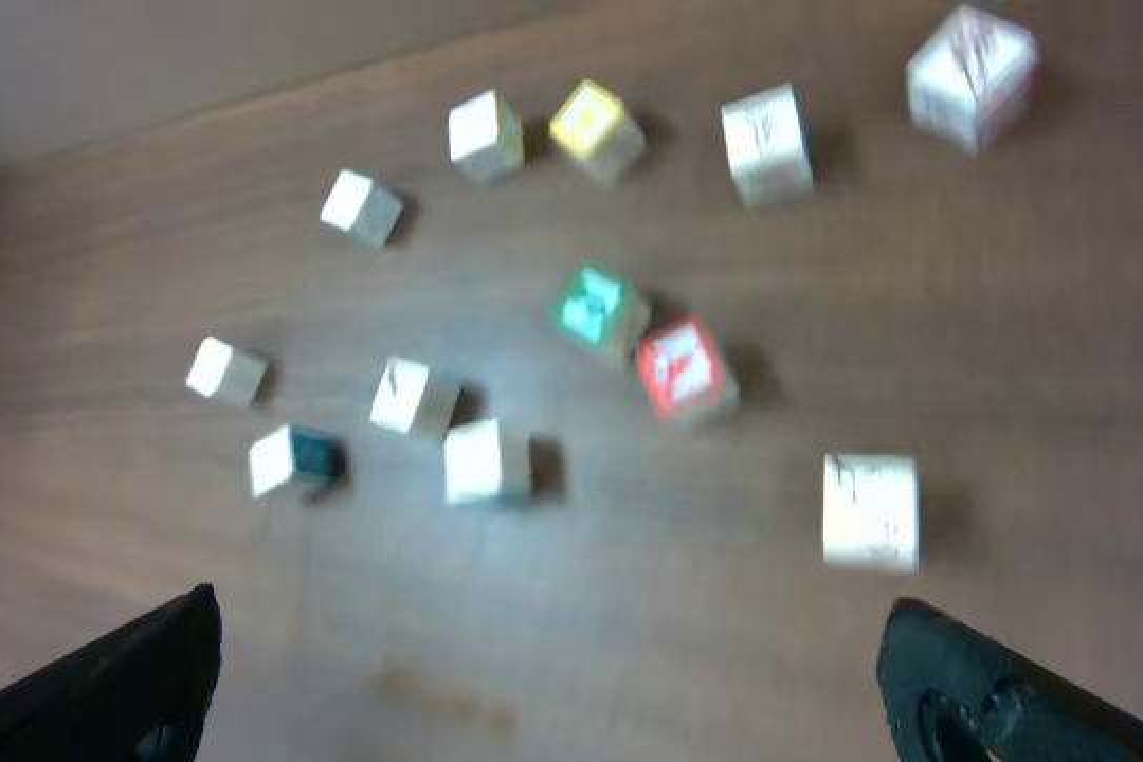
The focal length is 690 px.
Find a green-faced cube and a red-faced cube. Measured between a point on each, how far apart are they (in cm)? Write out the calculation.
Green-faced cube: at (600, 307), depth: about 30.2 cm
Red-faced cube: at (684, 371), depth: about 27.7 cm
Offset in the image plane: about 4.3 cm
Depth offset = 30.2 - 27.7 = 2.5 cm
Straight-line distance = sqrt(offset in the image plane^2 + depth offset^2) = sqrt(4.3^2 + 2.5^2) = 5.0 cm
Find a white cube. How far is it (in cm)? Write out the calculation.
Pixel: (871, 509)
Opposite edges: (871, 454), (871, 566)
Size in the image = 566 - 454 = 112 px
Actual size: about 3.8 cm
Depth = focal length * actual size / size in the image = 690 * 3.8 / 112 = 23.4 cm
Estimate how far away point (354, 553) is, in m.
0.372
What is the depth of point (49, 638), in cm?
48.2
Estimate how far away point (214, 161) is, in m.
0.530
